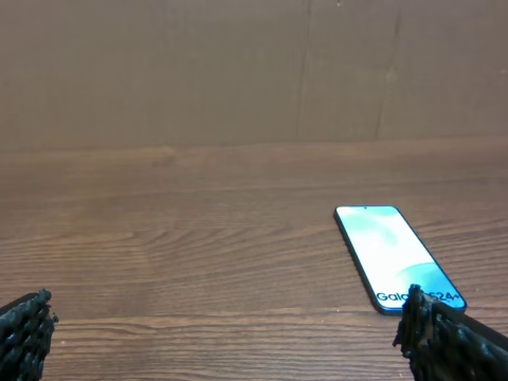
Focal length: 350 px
### On which side, left or right, of the fingers is the phone at (395,260)?
right

### Estimate depth: the phone at (395,260). Report lengths in cm.
33.7 centimetres

